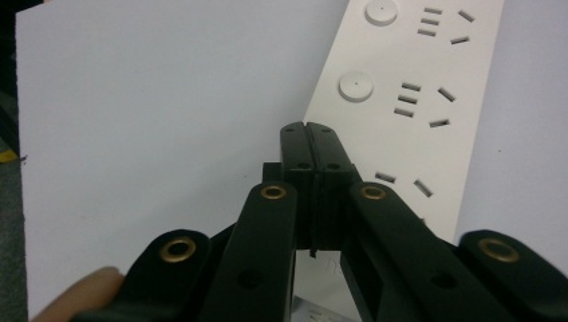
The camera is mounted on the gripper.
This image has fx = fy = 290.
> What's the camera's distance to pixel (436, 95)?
12.6 cm
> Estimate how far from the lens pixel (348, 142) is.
12.4 cm
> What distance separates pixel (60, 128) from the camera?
18.4 cm
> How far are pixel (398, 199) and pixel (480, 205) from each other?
9.2 cm
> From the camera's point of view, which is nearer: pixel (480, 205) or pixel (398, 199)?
pixel (398, 199)
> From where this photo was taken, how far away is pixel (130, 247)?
15.1 cm
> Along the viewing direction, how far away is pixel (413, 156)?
11.9 cm
